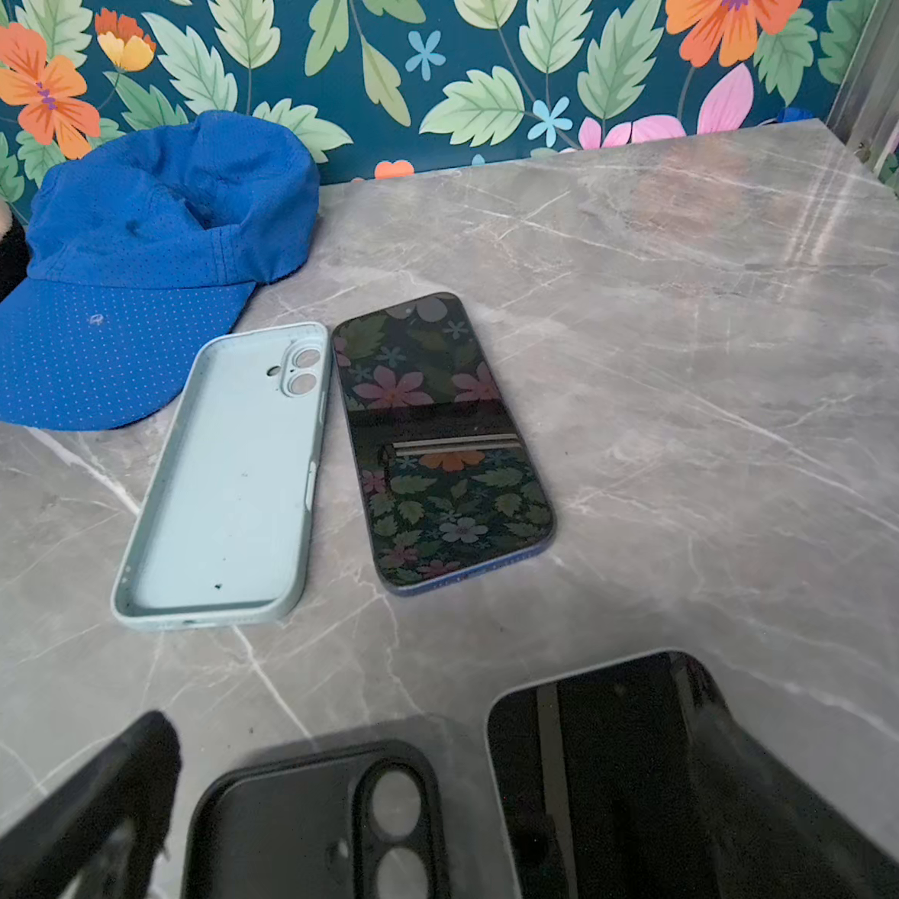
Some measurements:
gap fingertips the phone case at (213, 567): 5.5 in.
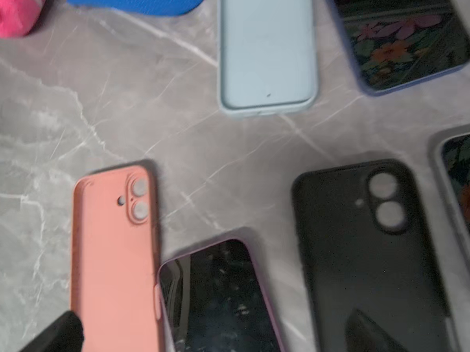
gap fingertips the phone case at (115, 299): 5.5 in.
